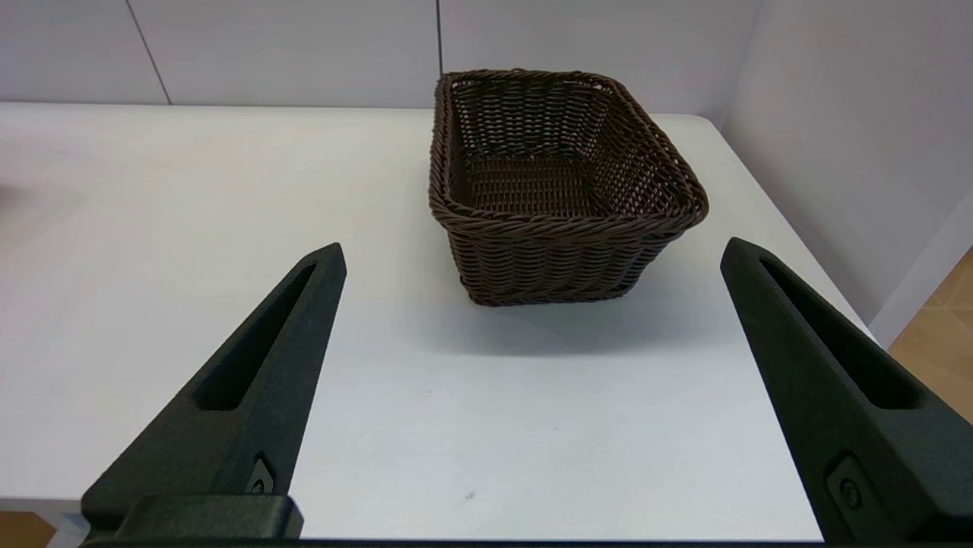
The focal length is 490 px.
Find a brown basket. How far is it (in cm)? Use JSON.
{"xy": [565, 191], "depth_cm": 52.4}
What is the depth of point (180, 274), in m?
0.422
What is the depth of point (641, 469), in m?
0.285
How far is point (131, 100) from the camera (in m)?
0.724
